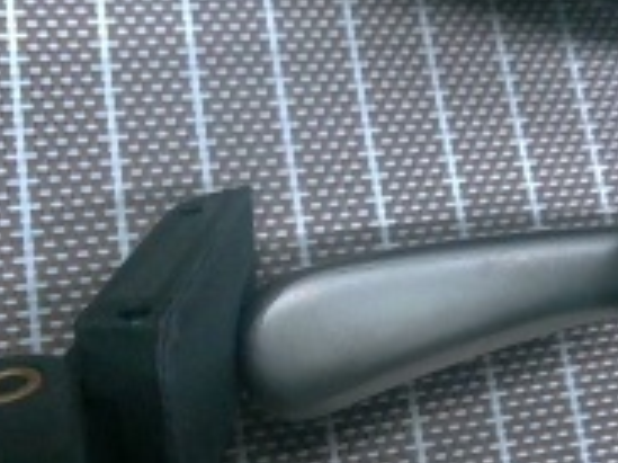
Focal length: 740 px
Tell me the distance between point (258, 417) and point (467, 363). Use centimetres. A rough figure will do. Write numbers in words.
Three centimetres
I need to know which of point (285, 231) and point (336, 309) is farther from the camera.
Point (285, 231)
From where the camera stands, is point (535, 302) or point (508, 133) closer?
Point (535, 302)
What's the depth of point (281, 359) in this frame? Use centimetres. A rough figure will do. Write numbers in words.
Eight centimetres
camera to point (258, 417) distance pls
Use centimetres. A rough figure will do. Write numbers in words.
Eleven centimetres
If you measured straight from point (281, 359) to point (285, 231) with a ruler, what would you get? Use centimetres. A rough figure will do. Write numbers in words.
Three centimetres
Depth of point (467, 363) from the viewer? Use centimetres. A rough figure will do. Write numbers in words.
Eleven centimetres
